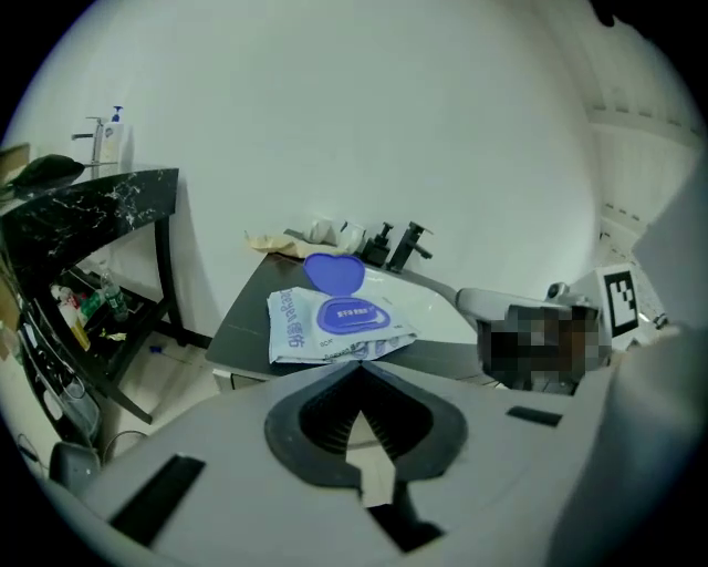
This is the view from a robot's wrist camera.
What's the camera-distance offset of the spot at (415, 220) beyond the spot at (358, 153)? approx. 0.14 meters
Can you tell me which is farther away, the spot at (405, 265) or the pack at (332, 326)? the spot at (405, 265)
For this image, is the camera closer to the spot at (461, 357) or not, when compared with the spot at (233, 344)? no
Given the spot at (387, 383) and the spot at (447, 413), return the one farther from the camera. the spot at (387, 383)
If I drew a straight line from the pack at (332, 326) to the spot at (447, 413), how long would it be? approx. 0.16 meters
